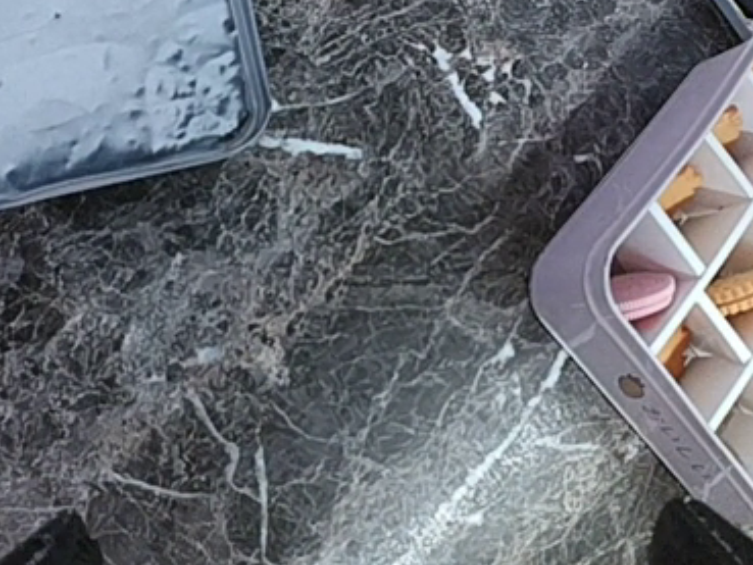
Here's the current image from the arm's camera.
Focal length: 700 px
<question>To reach the brown cookie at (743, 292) from the image centre, should the gripper move away from or towards the image's left edge?</question>
<answer>Away from.</answer>
<question>Which way should the camera pan to push the brown cookie out of the frame as quickly as possible: right or left?</question>
<answer>Left.</answer>
